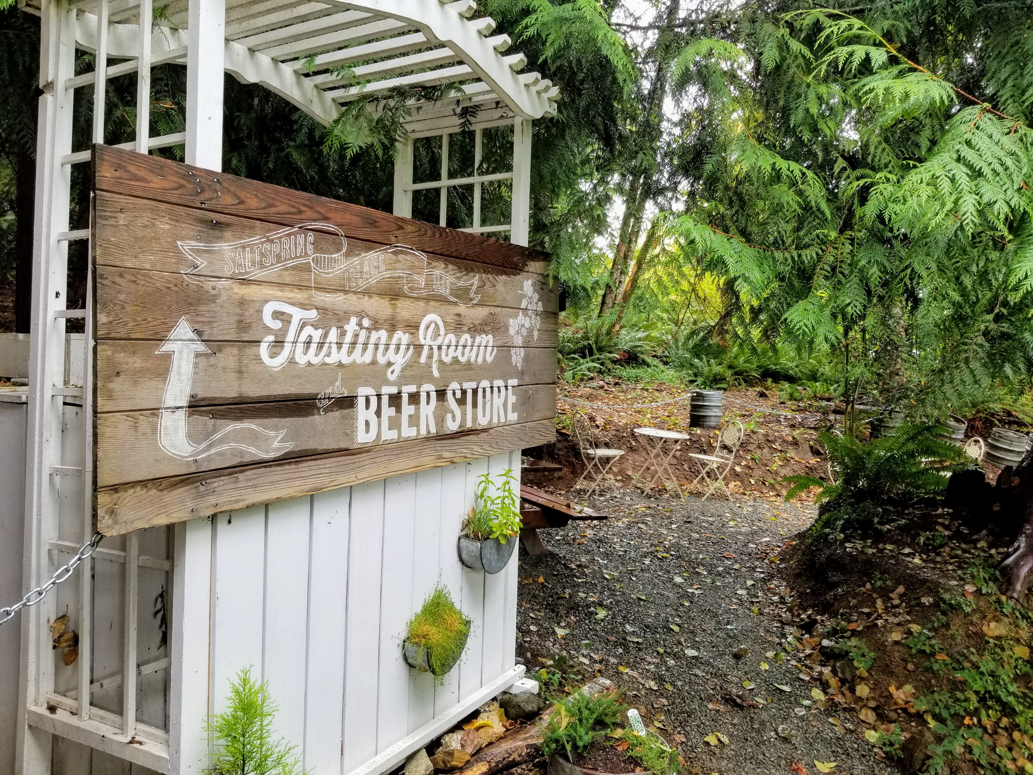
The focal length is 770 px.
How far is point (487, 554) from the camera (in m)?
2.75
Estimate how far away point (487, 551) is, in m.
2.75
